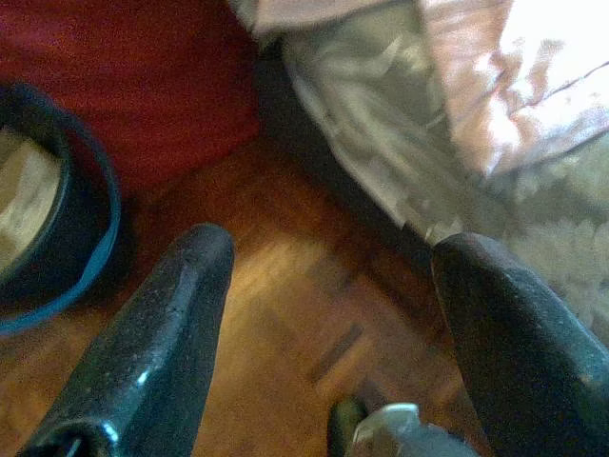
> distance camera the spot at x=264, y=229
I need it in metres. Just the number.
0.710
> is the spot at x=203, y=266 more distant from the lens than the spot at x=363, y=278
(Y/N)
N
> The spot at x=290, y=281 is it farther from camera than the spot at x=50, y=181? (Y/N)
Y
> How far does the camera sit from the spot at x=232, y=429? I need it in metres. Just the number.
0.626
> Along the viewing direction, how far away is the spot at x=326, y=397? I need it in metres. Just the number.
0.632
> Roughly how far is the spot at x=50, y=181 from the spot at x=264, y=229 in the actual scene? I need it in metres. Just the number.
0.340
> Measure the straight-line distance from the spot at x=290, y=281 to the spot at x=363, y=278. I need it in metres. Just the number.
0.129
